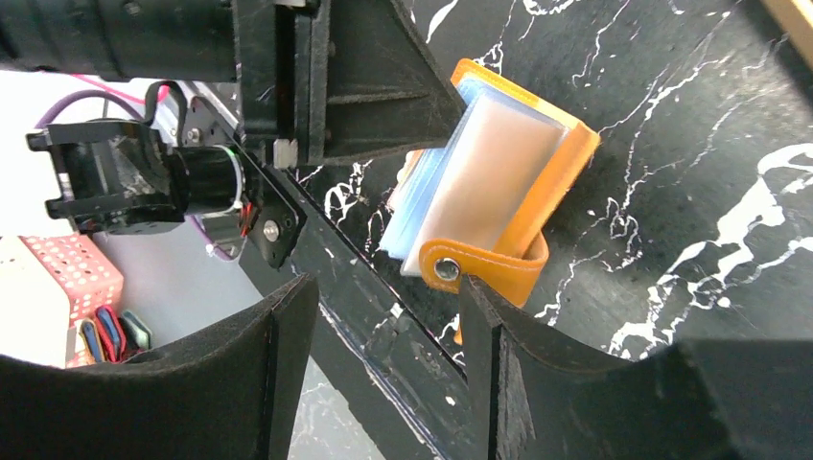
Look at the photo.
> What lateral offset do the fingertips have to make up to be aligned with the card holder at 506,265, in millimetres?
Right 51 millimetres.
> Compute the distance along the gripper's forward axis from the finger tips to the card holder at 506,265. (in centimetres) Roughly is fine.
2 centimetres.
